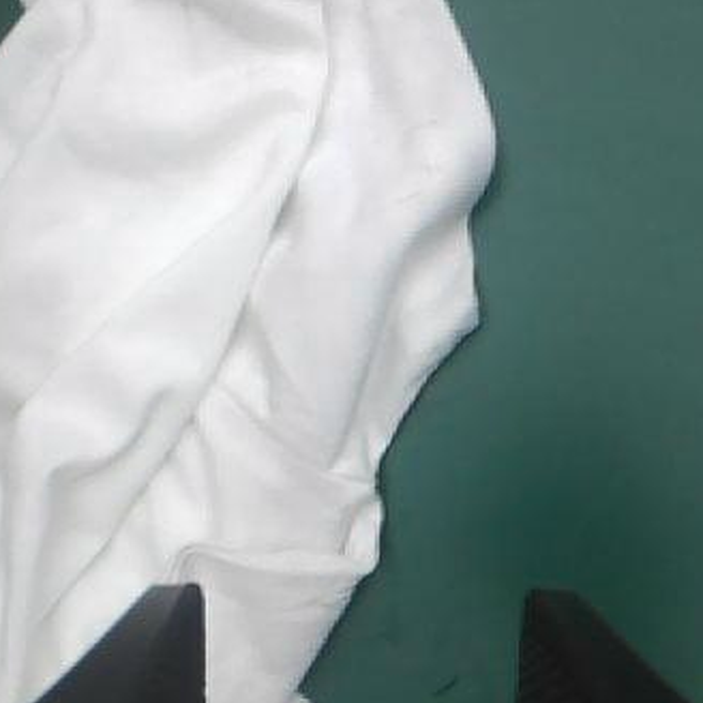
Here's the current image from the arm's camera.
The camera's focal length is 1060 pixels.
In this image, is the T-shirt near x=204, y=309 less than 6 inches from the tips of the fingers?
nope
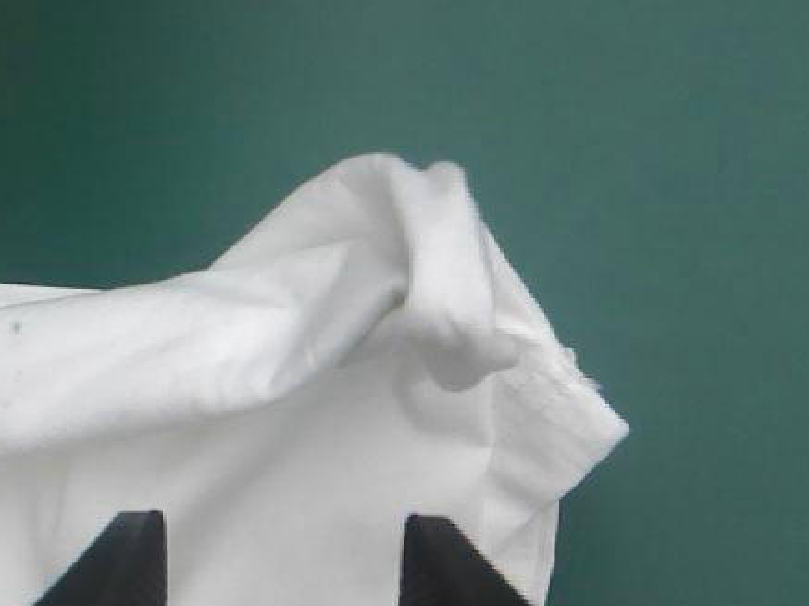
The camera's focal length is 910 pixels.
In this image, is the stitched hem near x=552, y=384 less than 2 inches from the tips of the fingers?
nope
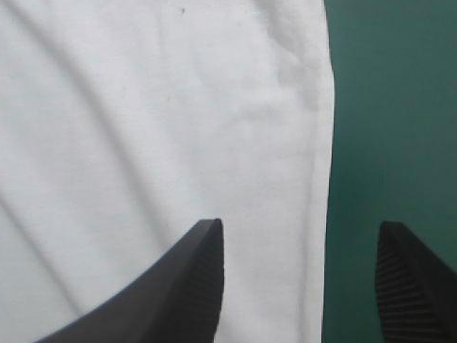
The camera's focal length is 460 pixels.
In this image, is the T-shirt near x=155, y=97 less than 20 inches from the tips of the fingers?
yep
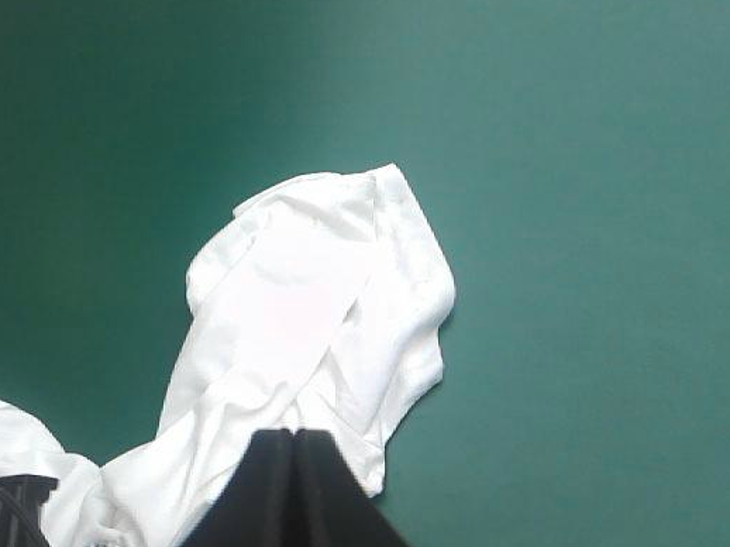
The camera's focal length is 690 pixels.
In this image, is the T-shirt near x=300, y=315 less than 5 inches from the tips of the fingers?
nope
